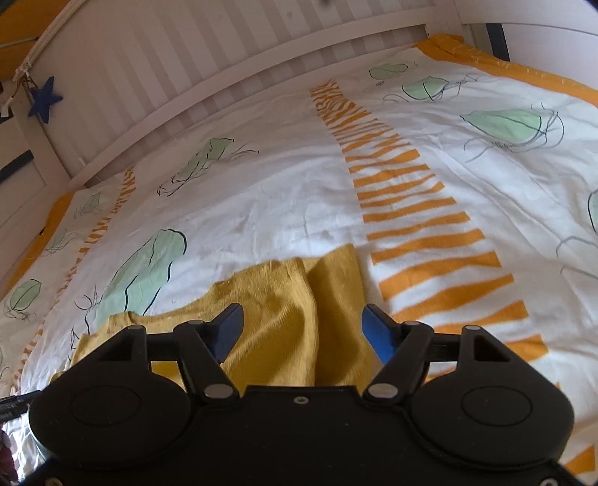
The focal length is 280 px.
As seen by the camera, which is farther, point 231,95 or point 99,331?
point 231,95

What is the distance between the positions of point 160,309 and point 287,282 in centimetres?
17.8

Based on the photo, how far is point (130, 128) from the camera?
0.965 m

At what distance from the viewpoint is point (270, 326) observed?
199 millimetres

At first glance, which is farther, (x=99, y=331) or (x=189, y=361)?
(x=99, y=331)

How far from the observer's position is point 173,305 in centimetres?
29.8

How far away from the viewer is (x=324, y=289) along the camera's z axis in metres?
0.210

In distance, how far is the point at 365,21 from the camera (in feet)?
2.365

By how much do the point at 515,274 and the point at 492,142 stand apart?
21.5 centimetres

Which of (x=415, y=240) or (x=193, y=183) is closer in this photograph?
(x=415, y=240)

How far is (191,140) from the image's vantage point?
3.035 ft

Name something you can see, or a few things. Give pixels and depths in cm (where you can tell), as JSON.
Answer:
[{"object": "bed cover", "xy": [283, 194], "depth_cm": 37.8}, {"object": "white slatted bed rail", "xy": [209, 93], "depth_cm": 89.0}, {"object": "blue star", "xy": [44, 99]}]

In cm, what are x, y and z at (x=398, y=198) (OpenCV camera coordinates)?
(10.0, -4.9, 28.0)

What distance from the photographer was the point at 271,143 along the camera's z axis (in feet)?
1.953

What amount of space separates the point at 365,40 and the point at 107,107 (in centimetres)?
109.8

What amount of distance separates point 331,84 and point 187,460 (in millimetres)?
949

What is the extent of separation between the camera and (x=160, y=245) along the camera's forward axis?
1.488 ft

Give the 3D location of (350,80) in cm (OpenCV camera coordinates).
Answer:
(14.7, -51.1, 75.6)
